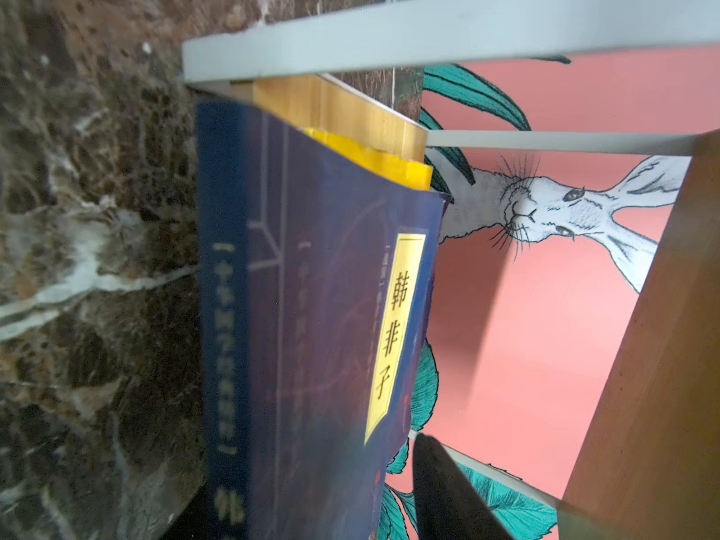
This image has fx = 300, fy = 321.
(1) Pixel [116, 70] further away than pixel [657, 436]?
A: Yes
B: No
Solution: B
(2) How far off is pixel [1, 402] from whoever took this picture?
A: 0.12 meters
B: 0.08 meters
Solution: B
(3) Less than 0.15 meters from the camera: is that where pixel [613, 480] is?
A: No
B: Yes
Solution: A
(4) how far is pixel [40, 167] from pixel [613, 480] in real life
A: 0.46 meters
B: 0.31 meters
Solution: B
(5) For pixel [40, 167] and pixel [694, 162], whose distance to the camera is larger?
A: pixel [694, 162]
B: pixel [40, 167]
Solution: A
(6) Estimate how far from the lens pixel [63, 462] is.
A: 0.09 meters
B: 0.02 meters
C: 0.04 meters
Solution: A
